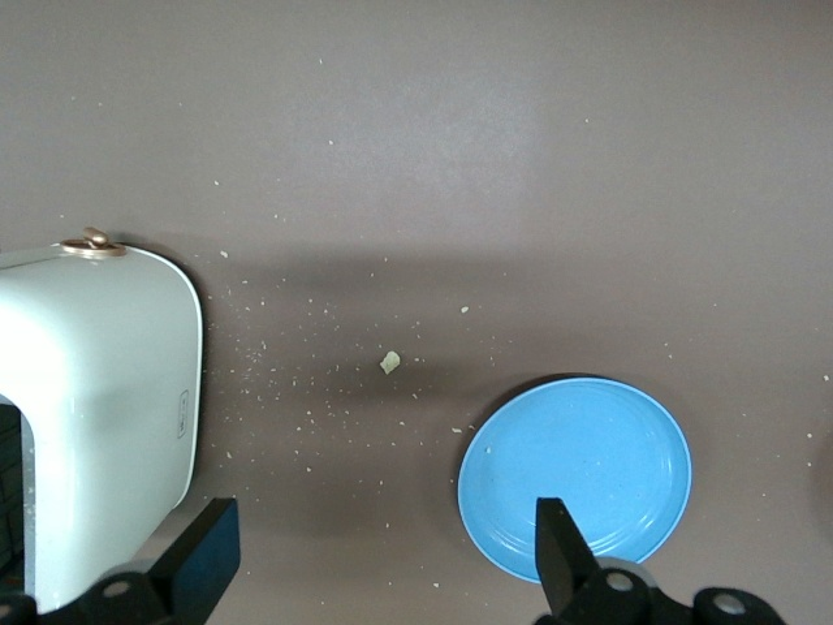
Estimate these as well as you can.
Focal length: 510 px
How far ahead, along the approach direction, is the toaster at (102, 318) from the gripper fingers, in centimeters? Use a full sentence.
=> Ignoring sideways offset, the toaster at (102, 318) is ahead of the fingertips along the gripper's pointing direction by 12.2 centimeters.
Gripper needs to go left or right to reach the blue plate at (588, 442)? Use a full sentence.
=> To reach the blue plate at (588, 442), the hand has to go right.
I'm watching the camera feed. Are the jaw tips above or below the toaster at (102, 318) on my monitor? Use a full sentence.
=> The jaw tips appear below the toaster at (102, 318) in the image.
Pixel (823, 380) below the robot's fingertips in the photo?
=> No.
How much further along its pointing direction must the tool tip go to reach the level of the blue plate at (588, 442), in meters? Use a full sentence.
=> Along the tool axis, the blue plate at (588, 442) sits beyond the tool tip by 0.265 meters.
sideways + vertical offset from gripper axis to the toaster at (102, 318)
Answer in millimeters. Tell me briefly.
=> Go 169 millimeters to the left and 51 millimeters up.
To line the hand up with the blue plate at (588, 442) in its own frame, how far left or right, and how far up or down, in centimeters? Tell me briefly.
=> You'd move 15.5 centimeters to the right and 6.8 centimeters down.
